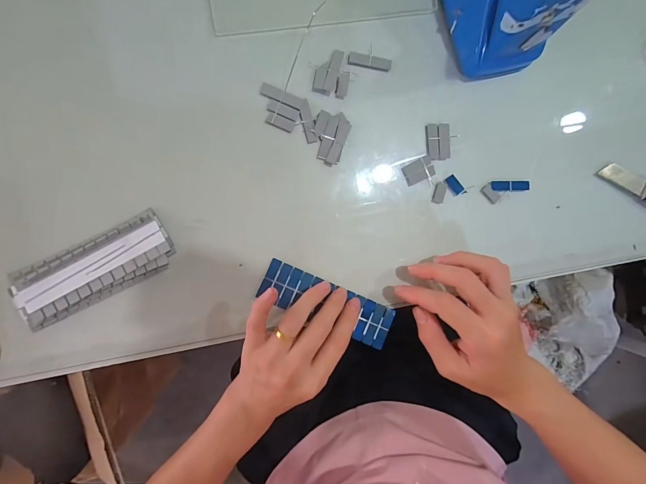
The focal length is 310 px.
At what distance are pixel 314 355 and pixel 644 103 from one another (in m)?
0.406

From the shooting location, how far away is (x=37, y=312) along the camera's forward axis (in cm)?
26.2

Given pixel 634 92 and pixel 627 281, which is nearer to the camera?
pixel 634 92

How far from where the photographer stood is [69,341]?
0.906 feet

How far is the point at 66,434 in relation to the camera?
22.47 inches

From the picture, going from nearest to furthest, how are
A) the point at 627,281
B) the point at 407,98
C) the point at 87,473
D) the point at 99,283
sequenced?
the point at 99,283, the point at 407,98, the point at 87,473, the point at 627,281

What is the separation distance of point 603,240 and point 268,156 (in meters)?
0.341

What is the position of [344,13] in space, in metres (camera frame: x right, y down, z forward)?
(0.020, -0.204, 0.280)

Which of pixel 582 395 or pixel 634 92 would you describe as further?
pixel 582 395

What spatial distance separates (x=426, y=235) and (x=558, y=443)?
0.223m

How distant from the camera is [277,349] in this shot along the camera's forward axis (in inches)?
9.89

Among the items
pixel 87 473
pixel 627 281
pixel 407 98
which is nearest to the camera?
pixel 407 98

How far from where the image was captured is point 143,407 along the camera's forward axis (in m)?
0.806

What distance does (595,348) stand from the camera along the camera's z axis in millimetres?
750

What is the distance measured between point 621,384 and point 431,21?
67.50 inches

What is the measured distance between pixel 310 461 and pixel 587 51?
513 millimetres

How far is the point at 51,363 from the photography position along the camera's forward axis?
27.3 cm

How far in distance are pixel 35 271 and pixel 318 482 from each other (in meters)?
0.336

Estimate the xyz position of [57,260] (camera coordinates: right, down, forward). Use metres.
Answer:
(-0.225, 0.016, 0.266)

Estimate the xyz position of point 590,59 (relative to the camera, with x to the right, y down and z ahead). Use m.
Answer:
(0.262, -0.179, 0.308)

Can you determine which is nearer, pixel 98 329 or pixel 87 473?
pixel 98 329

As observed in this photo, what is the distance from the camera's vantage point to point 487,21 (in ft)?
0.839

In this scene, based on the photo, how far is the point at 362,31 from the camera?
28.4 centimetres
